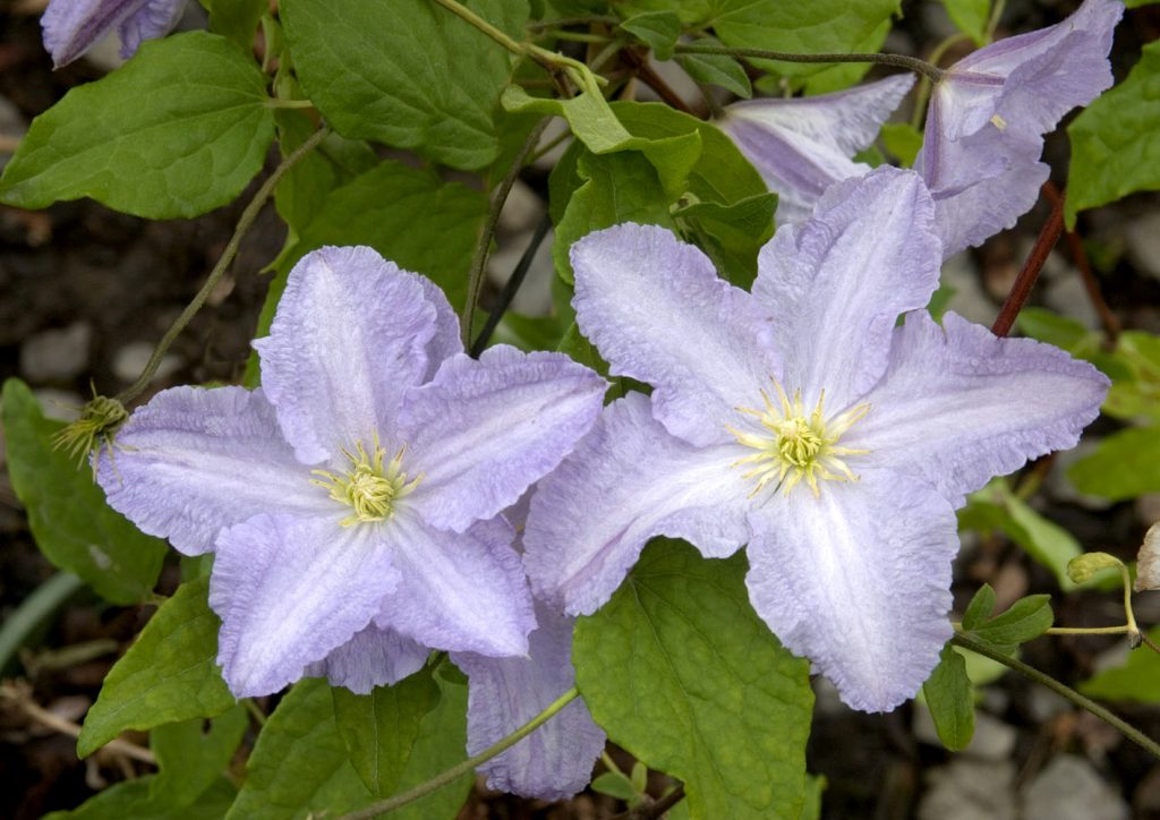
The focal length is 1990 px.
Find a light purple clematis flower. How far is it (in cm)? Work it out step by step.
Location: (803, 427)
Opposite edges: (538, 487), (1100, 399)
Size in the image = sqrt((1100 - 538)^2 + (487 - 399)^2) = 569 px
Actual size ≈ 11.2 cm
Distance from the camera = focal length * actual size / size in the image = 1990 * 11.2 / 569 = 39.2 cm
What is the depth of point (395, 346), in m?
0.400
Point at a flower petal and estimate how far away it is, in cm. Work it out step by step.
Location: (972, 403)
Opposite edges: (852, 427), (1107, 390)
Size in the image = sqrt((1107 - 852)^2 + (427 - 390)^2) = 258 px
Actual size ≈ 5.1 cm
Distance from the camera = focal length * actual size / size in the image = 1990 * 5.1 / 258 = 39.3 cm
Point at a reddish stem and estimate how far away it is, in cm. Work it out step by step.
Location: (1030, 270)
Opposite edges: (998, 335), (1062, 199)
Size in the image = sqrt((1062 - 998)^2 + (335 - 199)^2) = 150 px
Actual size ≈ 3.4 cm
Distance from the camera = focal length * actual size / size in the image = 1990 * 3.4 / 150 = 45.1 cm
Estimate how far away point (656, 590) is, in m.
0.403
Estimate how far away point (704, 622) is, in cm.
39.9
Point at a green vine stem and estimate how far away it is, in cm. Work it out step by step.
Location: (222, 264)
Opposite edges: (122, 403), (324, 126)
Size in the image = sqrt((324 - 122)^2 + (403 - 126)^2) = 343 px
Actual size ≈ 7.5 cm
Distance from the camera = focal length * actual size / size in the image = 1990 * 7.5 / 343 = 43.5 cm
